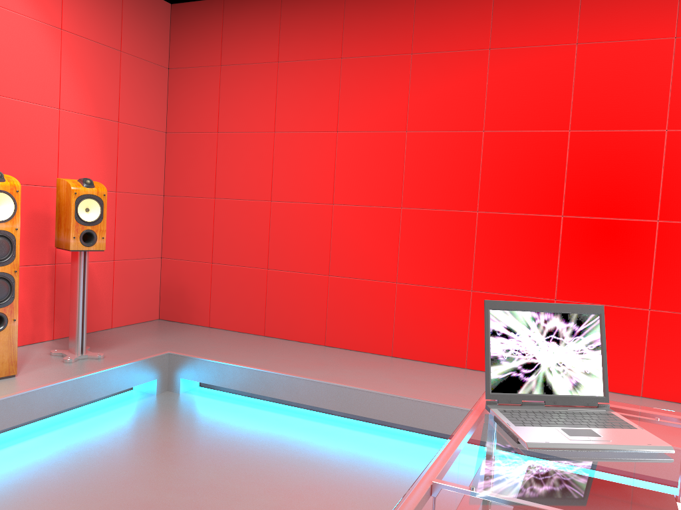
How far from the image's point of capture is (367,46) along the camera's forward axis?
3.95 metres

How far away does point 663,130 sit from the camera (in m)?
3.25

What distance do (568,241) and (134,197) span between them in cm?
306

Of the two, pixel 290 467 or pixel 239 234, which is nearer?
pixel 290 467

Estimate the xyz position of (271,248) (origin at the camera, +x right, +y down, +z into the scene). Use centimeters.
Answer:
(-51, -5, 432)

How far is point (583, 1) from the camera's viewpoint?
3389 mm

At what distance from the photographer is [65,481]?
247 cm

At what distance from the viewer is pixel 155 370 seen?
363 centimetres

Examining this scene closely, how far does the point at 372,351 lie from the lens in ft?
13.2

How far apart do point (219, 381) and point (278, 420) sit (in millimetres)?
487

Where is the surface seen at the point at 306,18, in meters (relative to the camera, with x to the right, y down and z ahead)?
(-0.24, -1.65, 4.13)

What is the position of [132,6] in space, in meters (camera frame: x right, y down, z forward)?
(-1.50, -1.80, 4.26)

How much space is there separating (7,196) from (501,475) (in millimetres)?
2746

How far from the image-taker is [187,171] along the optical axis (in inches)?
181

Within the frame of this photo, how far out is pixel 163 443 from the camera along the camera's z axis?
2.92 m

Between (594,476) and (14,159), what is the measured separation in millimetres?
3540

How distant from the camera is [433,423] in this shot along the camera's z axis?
9.92 ft

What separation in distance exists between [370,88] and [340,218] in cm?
89

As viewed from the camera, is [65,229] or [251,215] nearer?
[65,229]

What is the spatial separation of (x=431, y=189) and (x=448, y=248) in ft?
1.29

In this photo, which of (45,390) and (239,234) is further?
(239,234)

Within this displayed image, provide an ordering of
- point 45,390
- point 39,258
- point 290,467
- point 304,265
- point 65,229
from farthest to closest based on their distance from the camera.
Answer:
1. point 304,265
2. point 39,258
3. point 65,229
4. point 45,390
5. point 290,467

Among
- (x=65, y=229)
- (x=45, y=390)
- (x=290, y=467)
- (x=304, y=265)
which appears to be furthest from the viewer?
(x=304, y=265)
